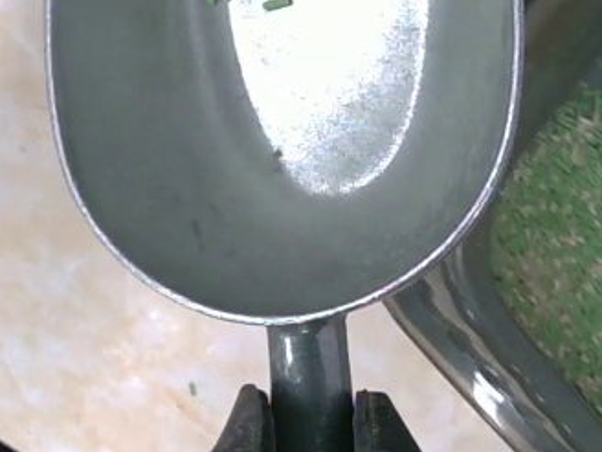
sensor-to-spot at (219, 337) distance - 34.9 cm
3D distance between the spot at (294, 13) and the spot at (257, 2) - 0.8 cm
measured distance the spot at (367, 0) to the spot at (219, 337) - 22.3 cm
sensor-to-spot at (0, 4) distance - 34.0 cm
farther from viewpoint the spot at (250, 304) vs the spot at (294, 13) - The spot at (294, 13)
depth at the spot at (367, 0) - 15.2 cm
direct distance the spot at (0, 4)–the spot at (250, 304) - 26.0 cm
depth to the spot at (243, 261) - 13.8 cm
